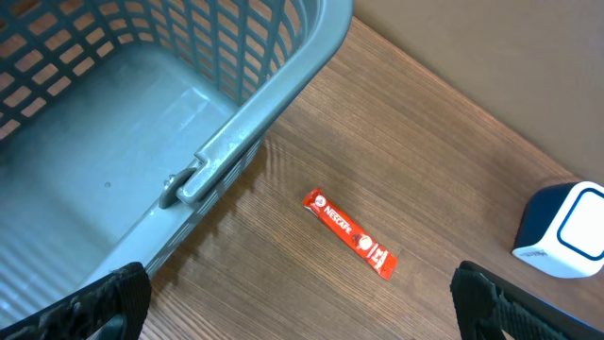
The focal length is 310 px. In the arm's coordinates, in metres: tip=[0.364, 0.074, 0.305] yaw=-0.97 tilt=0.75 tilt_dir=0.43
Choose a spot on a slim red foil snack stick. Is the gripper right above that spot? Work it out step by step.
Slim red foil snack stick: at (382, 261)
Going straight down, the gripper lands at: (262, 262)
Gap right in the picture: about 0.164 m
Gap up in the picture: about 0.002 m
Picture right, in the arm's axes = (cos(yaw), sin(yaw)) = (cos(-0.97), sin(-0.97)) = (0.565, -0.825)
Picture up, in the arm's axes = (-sin(yaw), cos(yaw)) = (0.825, 0.565)
Move = gap right * picture right + gap up * picture up = 0.164 * (0.565, -0.825) + 0.002 * (0.825, 0.565) = (0.094, -0.134) m
New position = tip + move = (0.364, 0.074) + (0.094, -0.134) = (0.458, -0.060) m
Length of the move = sqrt(0.094^2 + (-0.134)^2) = 0.164 m
Lined up (within 0.02 m)? 0.164 >= 0.02, so no
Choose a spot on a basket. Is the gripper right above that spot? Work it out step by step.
Basket: at (149, 84)
Going straight down, the gripper lands at: (262, 262)
Gap right in the picture: about -0.165 m
Gap up in the picture: about 0.232 m
Picture right, in the arm's axes = (cos(yaw), sin(yaw)) = (cos(-0.97), sin(-0.97)) = (0.565, -0.825)
Picture up, in the arm's axes = (-sin(yaw), cos(yaw)) = (0.825, 0.565)
Move = gap right * picture right + gap up * picture up = -0.165 * (0.565, -0.825) + 0.232 * (0.825, 0.565) = (0.098, 0.267) m
New position = tip + move = (0.364, 0.074) + (0.098, 0.267) = (0.462, 0.341) m
Length of the move = sqrt(0.098^2 + 0.267^2) = 0.284 m
Lined up (within 0.02 m)? 0.284 >= 0.02, so no
